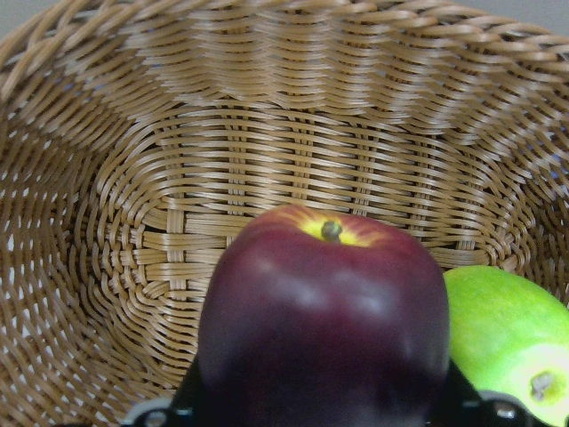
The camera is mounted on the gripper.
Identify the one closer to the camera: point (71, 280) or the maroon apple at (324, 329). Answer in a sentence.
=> Pretty sure it's the maroon apple at (324, 329).
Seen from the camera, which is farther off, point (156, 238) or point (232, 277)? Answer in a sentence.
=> I'd go with point (156, 238).
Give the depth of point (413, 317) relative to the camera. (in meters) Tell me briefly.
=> Somewhere near 0.120 meters.
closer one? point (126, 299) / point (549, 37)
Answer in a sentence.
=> The nearer one is point (549, 37).
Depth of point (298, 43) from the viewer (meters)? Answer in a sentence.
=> It's about 0.175 meters away.
